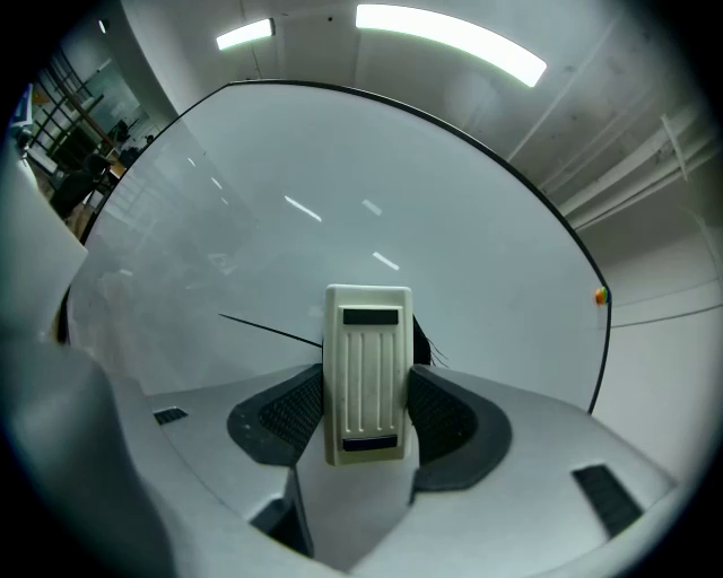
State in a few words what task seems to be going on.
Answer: Wiping marks off a whiteboard
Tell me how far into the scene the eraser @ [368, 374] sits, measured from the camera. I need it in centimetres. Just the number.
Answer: 8.8
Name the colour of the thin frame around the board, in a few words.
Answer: Black
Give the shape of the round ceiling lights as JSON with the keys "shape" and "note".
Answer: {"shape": "long strips", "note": "The ceiling lights are not round; they are long, narrow panels."}
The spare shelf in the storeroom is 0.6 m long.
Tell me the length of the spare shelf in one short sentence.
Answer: The spare shelf is 0.6 m long.
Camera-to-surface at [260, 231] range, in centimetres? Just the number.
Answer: 14.2
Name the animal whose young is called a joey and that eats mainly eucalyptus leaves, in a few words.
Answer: The koala
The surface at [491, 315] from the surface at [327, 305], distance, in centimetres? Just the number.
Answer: 15.1
